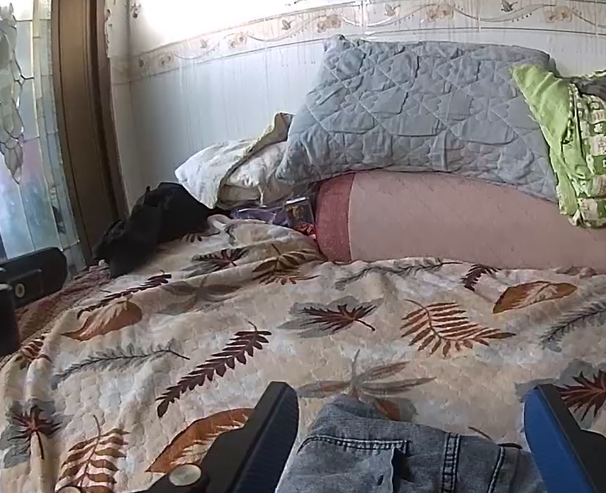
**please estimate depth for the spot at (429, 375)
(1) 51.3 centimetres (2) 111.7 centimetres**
1

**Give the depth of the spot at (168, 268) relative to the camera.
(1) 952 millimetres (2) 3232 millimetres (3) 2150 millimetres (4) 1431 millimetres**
1

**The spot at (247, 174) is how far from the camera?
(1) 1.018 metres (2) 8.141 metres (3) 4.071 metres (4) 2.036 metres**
1

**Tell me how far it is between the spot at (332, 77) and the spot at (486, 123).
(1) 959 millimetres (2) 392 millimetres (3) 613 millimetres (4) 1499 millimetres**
2

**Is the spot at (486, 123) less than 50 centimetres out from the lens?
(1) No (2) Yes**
1

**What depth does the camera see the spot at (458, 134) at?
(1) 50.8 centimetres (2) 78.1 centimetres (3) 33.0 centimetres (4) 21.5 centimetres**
2

